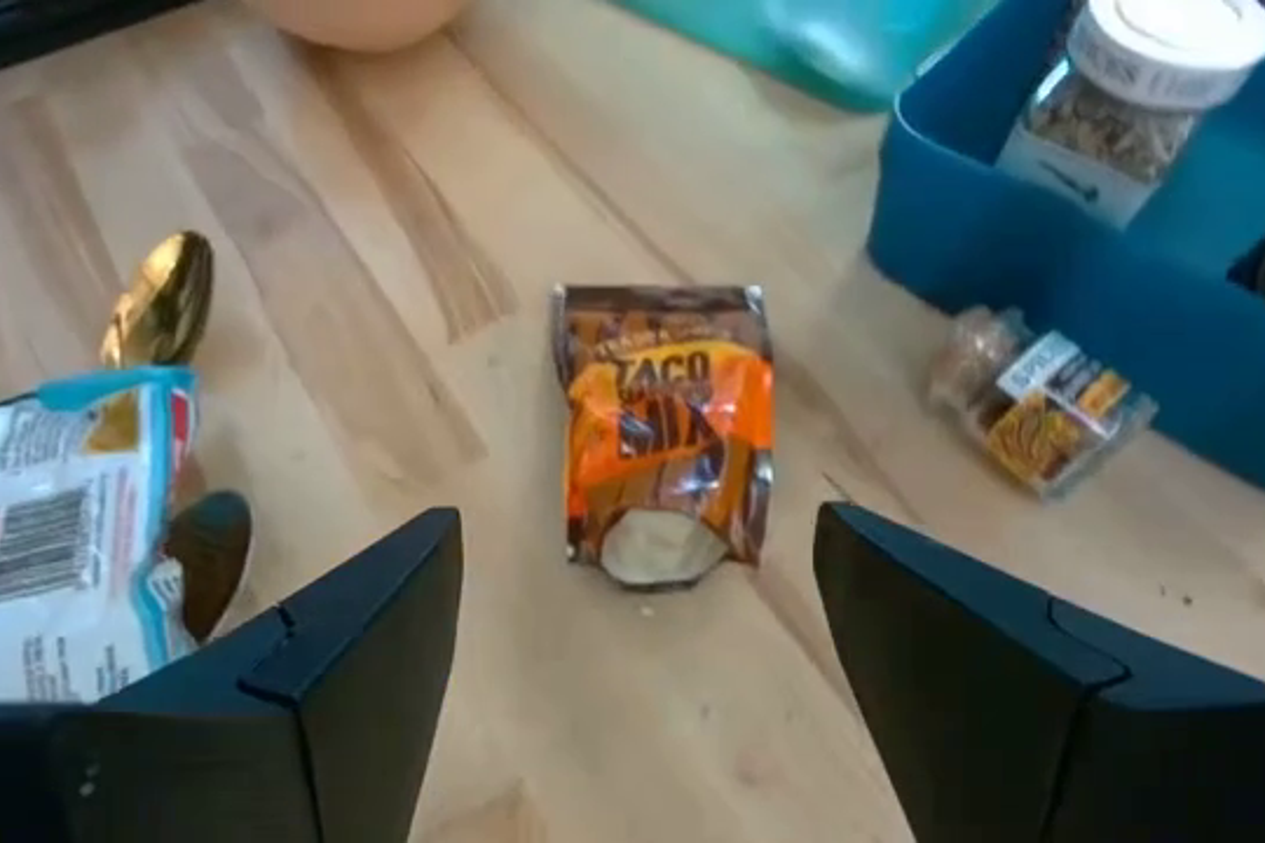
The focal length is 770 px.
Prompt: Confirm or deny: the taco packet @ <661, 427> is wider than 0.2 meters.
[A] Yes
[B] No
Response: B

